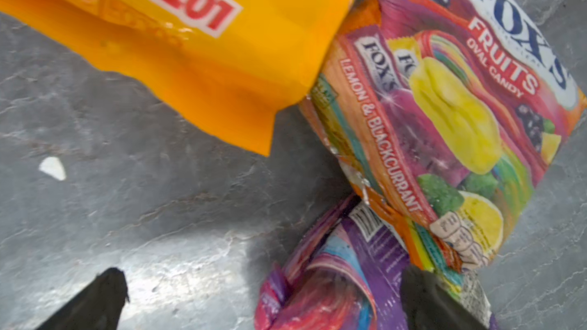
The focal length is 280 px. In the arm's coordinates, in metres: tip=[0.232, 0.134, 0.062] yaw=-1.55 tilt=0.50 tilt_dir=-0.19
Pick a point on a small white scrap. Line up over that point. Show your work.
Small white scrap: at (52, 167)
Spot straight below the gripper: (245, 227)
Error right in the image ~ -0.094 m
Error up in the image ~ 0.032 m
Image right, in the arm's axes = (cos(yaw), sin(yaw)) = (cos(-1.55), sin(-1.55)) = (0.021, -1.000)
Image up, in the arm's axes = (-sin(yaw), cos(yaw)) = (1.000, 0.021)
Move = error right * image right + error up * image up = -0.094 * (0.021, -1.000) + 0.032 * (1.000, 0.021) = (0.030, 0.095) m
Goal = tip + move = (0.232, 0.134) + (0.030, 0.095) = (0.262, 0.229) m
Length of the move = sqrt(0.030**2 + 0.095**2) = 0.100 m
Lined up already (within 0.02 m)? 0.100 >= 0.02, so no
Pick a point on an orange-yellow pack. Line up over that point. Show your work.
Orange-yellow pack: at (189, 3)
Spot straight below the gripper: (245, 227)
Error right in the image ~ -0.022 m
Error up in the image ~ 0.084 m
Image right, in the arm's axes = (cos(yaw), sin(yaw)) = (cos(-1.55), sin(-1.55)) = (0.021, -1.000)
Image up, in the arm's axes = (-sin(yaw), cos(yaw)) = (1.000, 0.021)
Move = error right * image right + error up * image up = -0.022 * (0.021, -1.000) + 0.084 * (1.000, 0.021) = (0.084, 0.024) m
Goal = tip + move = (0.232, 0.134) + (0.084, 0.024) = (0.316, 0.158) m
Length of the move = sqrt(0.084**2 + 0.024**2) = 0.087 m
Lined up already (within 0.02 m)? 0.087 >= 0.02, so no
